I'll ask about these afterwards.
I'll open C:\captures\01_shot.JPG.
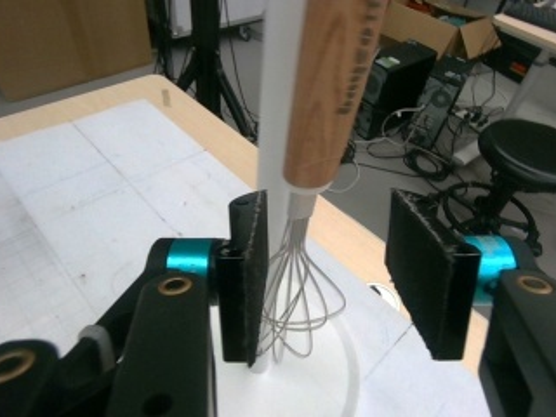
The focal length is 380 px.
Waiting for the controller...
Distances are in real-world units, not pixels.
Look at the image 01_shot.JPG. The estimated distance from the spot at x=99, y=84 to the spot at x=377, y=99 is 1.37 meters.
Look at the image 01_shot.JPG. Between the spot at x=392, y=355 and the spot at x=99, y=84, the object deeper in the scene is the spot at x=99, y=84.
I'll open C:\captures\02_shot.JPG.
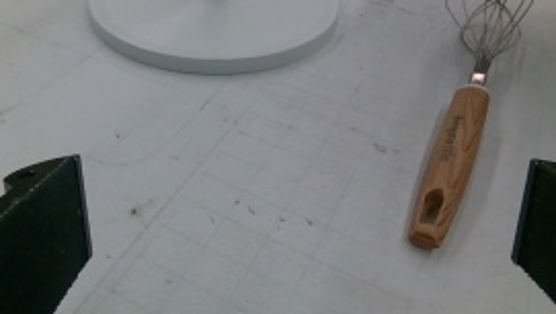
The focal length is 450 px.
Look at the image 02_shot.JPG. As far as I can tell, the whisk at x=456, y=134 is 0.26 meters from the camera.
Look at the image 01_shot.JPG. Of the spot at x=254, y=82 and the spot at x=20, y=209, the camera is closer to the spot at x=20, y=209.
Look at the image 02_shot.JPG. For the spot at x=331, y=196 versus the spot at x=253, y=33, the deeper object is the spot at x=253, y=33.
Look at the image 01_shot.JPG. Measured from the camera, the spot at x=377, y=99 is 1.63 meters away.
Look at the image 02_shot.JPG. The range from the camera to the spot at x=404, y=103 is 0.31 meters.
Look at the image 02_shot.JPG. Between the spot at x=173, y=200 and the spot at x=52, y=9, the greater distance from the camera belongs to the spot at x=52, y=9.
